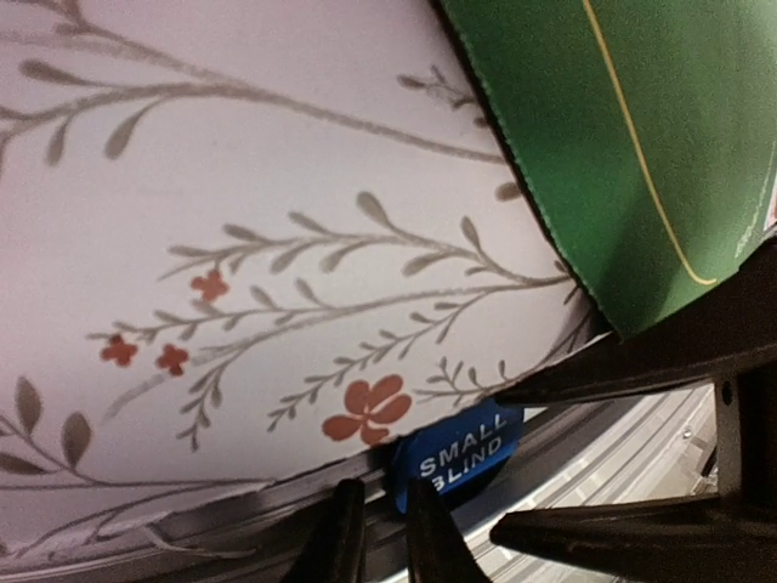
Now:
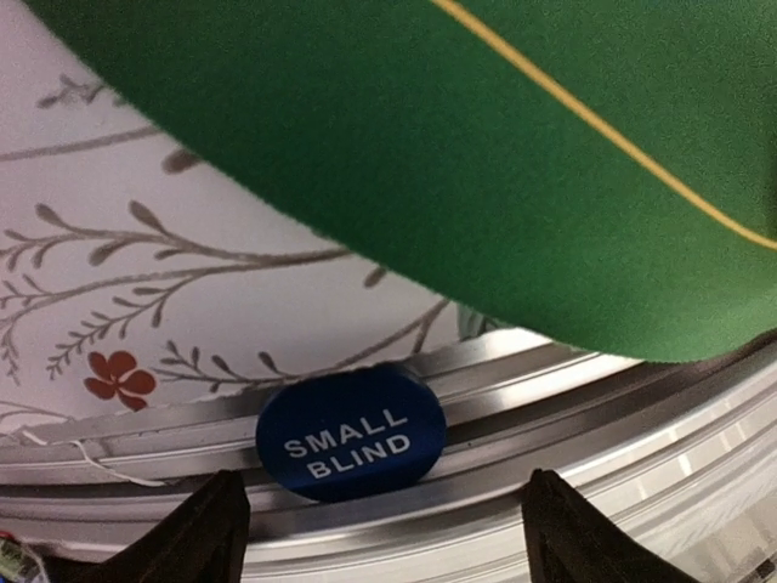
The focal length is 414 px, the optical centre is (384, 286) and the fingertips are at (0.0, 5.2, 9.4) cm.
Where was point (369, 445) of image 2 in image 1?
[477, 450]
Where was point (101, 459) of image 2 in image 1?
[187, 539]
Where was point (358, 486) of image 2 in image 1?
[461, 493]
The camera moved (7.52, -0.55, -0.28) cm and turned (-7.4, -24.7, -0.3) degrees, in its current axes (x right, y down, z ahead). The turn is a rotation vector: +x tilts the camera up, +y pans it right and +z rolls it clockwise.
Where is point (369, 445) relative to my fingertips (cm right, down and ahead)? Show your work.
In image 1: (477, 450)
Lens distortion: small
Corrected for the turn = (477, 450) rotated by (7.4, 24.7, 0.3) degrees = (688, 420)
Parallax in x = 688 - 369 = 319 px
Pixels from centre = 688 - 384 = 304 px
Depth = (focal length × move right - pixels from centre × move ahead) / parallax = (414 × 7.52 - 304 × (-0.28)) / 319 = (3113.28 - (-85.12)) / 319 = 3198.4 / 319 = 10.0 cm
Right of the camera ≈ -0.4 cm
Down from the camera ≈ 4.0 cm
Offset = (right, down, depth) - fingertips = (-0.4, 4.0, 10.0) - (0.0, 5.2, 9.4) = (-0.4, -1.2, 0.6) cm
Would closing now pinch that exact spot? maybe
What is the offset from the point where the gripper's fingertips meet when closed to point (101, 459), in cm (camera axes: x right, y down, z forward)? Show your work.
In image 1: (187, 539)
Lens distortion: too large to triangulate
Estimated depth ≈ 9.6 cm
Right of the camera ≈ -8.4 cm
Down from the camera ≈ 5.1 cm
Offset = (right, down, depth) - fingertips = (-8.4, 5.1, 9.6) - (0.0, 5.2, 9.4) = (-8.4, -0.1, 0.2) cm
Would closing now pinch that exact spot? no
